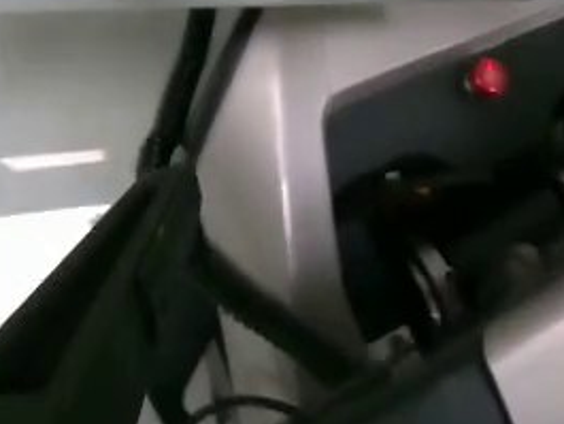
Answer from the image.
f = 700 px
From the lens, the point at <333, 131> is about 48.6 cm away.
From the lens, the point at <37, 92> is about 59.6 cm away.
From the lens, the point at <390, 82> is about 49.0 cm away.
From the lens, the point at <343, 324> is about 50.0 cm away.
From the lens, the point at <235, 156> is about 48.2 cm away.
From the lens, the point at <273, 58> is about 47.5 cm away.
